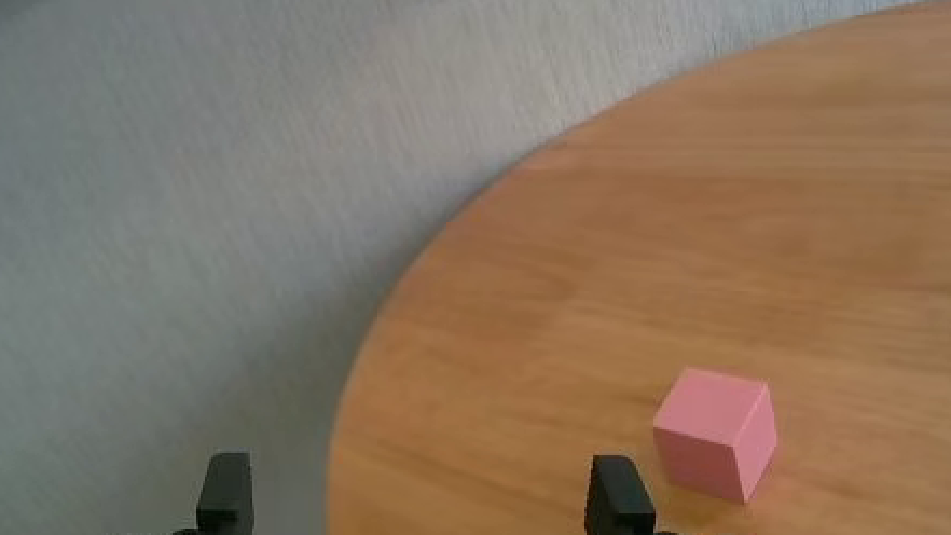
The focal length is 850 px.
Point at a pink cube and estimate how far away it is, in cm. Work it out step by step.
Location: (714, 419)
Edge pixels: (655, 414), (773, 449)
Apparent size = √((773 - 655)² + (449 - 414)²) = 123 px
Physical size ≈ 4.3 cm
Depth = focal length · physical size / apparent size = 850 · 4.3 / 123 = 29.7 cm
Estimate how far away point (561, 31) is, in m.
0.54
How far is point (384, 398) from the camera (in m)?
0.41
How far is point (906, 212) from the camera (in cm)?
38.1
